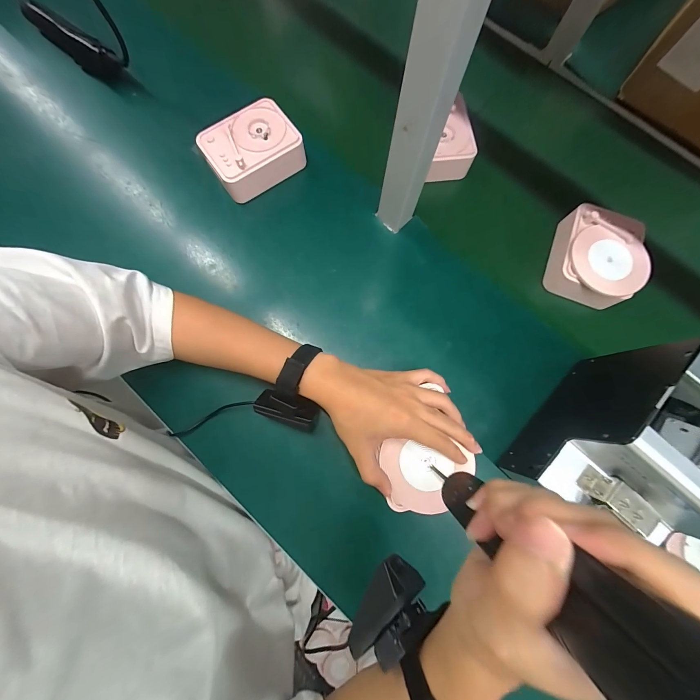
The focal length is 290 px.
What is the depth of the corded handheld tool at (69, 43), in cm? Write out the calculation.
Edges: (19, 0), (115, 81)
Real size across the line of sight ≈ 19.7 cm
Size in pixels = √((115 - 19)² + (81 - 0)²) = 126 px
Depth = focal length × real size / size in pixels = 290 × 19.7 / 126 = 45.3 cm
